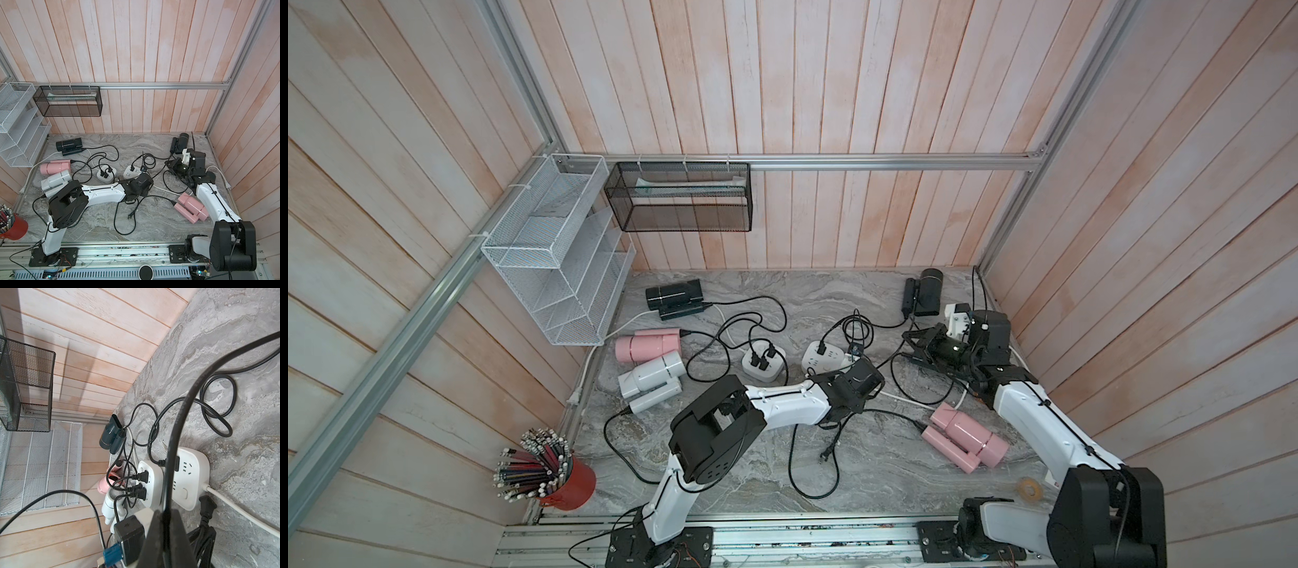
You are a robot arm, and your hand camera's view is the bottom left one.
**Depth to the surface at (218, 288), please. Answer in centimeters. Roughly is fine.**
approximately 28cm

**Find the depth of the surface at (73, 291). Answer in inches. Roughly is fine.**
approximately 16in

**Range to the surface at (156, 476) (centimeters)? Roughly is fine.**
approximately 40cm

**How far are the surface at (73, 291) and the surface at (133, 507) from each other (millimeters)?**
approximately 559mm

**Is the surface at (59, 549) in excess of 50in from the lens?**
no

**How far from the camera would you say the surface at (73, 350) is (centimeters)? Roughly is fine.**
approximately 56cm

